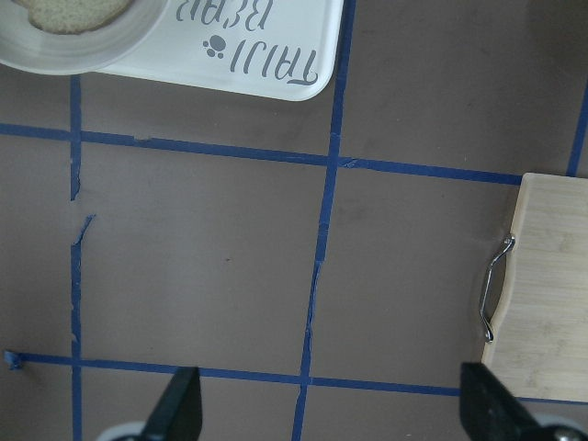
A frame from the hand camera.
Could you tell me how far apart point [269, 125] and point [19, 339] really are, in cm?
Approximately 34.2 cm.
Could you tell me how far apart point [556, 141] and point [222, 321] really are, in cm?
Approximately 37.8 cm.
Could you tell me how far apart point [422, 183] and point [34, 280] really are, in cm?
Approximately 39.9 cm.
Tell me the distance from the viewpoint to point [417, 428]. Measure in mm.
That's 481 mm.
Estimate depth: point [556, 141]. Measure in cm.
It's roughly 41.4 cm from the lens.
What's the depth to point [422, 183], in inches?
Close to 16.6 in.
